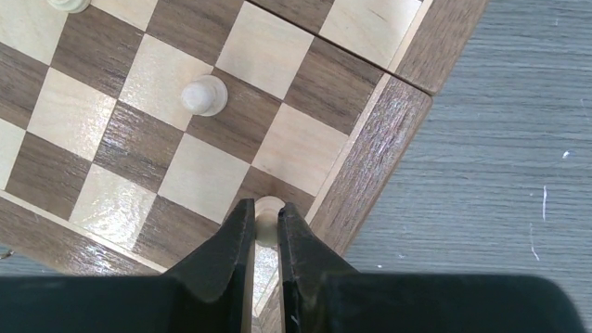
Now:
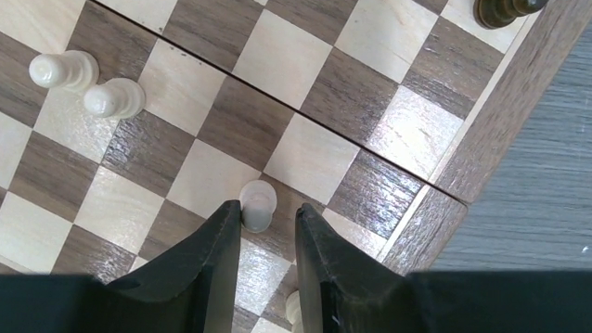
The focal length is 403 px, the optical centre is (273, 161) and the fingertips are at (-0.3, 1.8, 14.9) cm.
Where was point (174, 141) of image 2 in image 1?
[124, 37]
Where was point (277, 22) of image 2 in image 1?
out of view
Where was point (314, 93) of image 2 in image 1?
out of view
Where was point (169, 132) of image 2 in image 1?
[118, 27]
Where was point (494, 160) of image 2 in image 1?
[456, 45]
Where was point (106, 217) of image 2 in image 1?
[59, 122]
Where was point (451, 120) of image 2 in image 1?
[408, 2]
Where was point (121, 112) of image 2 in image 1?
out of view
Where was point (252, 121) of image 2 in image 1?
[201, 13]
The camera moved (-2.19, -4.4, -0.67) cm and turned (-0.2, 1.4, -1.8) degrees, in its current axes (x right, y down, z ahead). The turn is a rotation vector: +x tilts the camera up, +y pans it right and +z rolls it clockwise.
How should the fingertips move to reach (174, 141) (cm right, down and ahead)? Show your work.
Match in image 1: (124, 37)
Lens distortion: small
With the camera's turn undone = (124, 37) rotated by (0.2, -1.4, 1.8) degrees = (117, 29)
Shift in y = 29 - 141 = -112 px
Pixels from centre = 29 - 161 = -132 px
Depth = (focal length * move down - pixels from centre * move ahead) / shift = (403 * (-4.4) - (-132) * (-0.67)) / (-112) = (-1773.2 - 88.44) / (-112) = -1861.64 / (-112) = 16.6 cm
Right of the camera = (x - centre x) * depth / focal length = (174 - 273) * 16.6 / 403 = -4.1 cm
Down from the camera = (y - centre y) * depth / focal length = (141 - 161) * 16.6 / 403 = -0.8 cm
Offset = (right, down, depth) - fingertips = (-4.1, -0.8, 16.6) - (-0.3, 1.8, 14.9) = (-3.8, -2.6, 1.7) cm
Between the fingers? no
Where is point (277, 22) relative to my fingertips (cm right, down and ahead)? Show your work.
Match in image 1: out of view, so can't triangulate
Depth: about 15.5 cm
Right of the camera = (x - centre x) * depth / focal length = (277 - 273) * 15.5 / 403 = 0.2 cm
Down from the camera = (y - centre y) * depth / focal length = (22 - 161) * 15.5 / 403 = -5.3 cm
Offset = (right, down, depth) - fingertips = (0.2, -5.3, 15.5) - (-0.3, 1.8, 14.9) = (0.5, -7.1, 0.6) cm
Between the fingers? no
